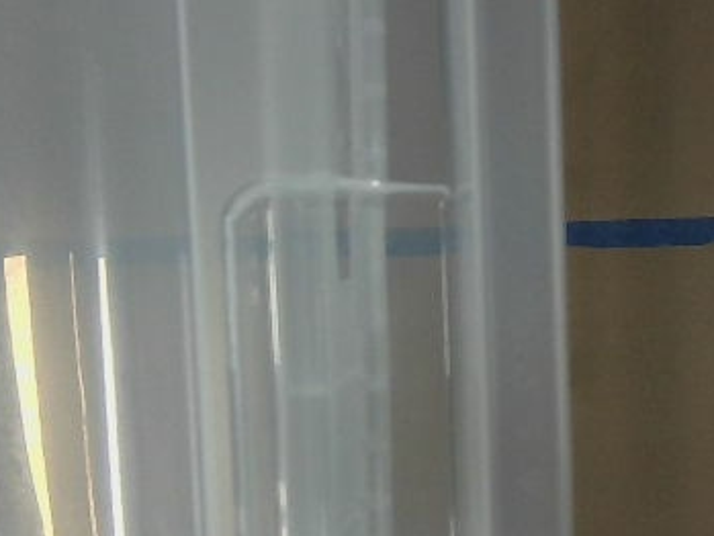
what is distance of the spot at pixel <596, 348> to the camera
About 33.8 centimetres from the camera.
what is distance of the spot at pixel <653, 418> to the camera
About 33.8 centimetres from the camera.
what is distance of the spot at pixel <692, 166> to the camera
About 32.8 centimetres from the camera.
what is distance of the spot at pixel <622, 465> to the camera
About 34.1 centimetres from the camera.
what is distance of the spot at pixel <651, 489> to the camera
About 34.0 centimetres from the camera.
